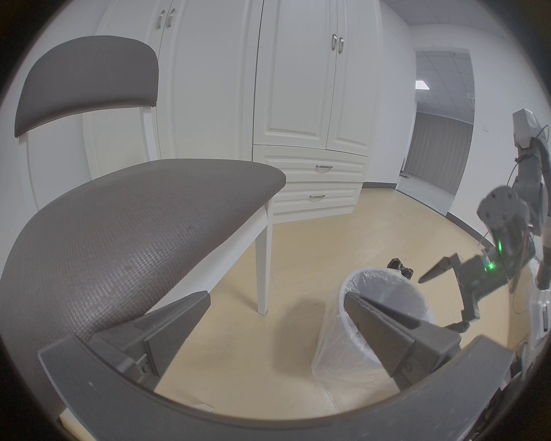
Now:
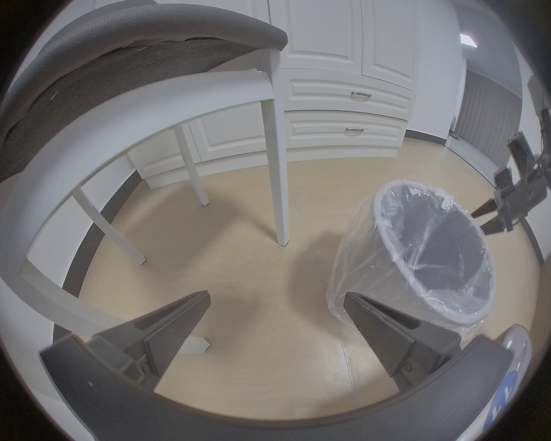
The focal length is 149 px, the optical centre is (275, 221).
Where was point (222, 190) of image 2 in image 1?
hidden
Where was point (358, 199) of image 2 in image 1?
[323, 263]
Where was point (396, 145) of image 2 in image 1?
[353, 203]
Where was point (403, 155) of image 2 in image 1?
[358, 210]
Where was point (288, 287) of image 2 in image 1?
[272, 352]
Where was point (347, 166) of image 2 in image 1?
[311, 228]
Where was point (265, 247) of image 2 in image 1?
[246, 318]
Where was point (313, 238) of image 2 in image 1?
[288, 305]
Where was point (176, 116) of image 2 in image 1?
[211, 280]
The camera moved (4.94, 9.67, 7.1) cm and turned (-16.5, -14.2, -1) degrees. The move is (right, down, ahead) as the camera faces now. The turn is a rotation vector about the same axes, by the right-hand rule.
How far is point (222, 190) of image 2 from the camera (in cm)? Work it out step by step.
Match in image 1: hidden, so can't triangulate
Depth by eye ≈ 63.4 cm
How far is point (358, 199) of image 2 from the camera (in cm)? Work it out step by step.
Match in image 1: (323, 263)
Lens distortion: too large to triangulate
Depth by eye ≈ 52.8 cm
